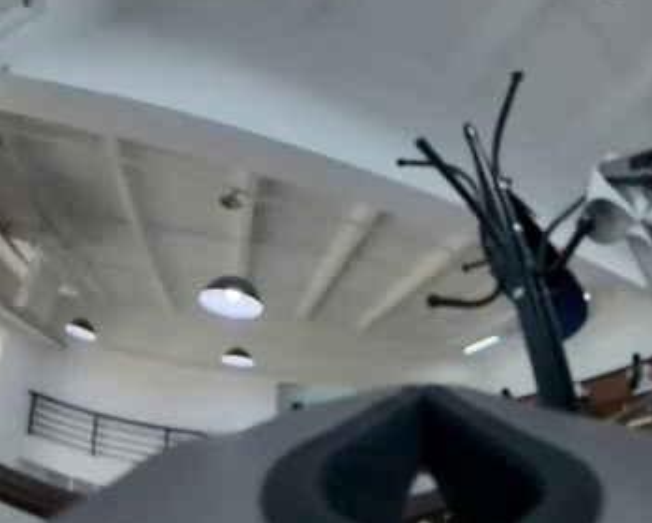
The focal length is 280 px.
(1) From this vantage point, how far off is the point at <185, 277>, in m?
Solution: 4.922 meters.
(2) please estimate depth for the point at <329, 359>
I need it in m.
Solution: 6.062 meters.
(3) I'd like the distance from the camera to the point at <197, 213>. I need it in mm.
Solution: 3668 millimeters.
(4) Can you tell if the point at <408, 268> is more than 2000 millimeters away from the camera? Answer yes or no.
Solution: Yes.
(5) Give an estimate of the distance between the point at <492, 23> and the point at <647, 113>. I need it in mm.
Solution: 2171 millimeters.
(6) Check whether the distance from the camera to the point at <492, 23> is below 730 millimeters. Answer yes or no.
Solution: No.
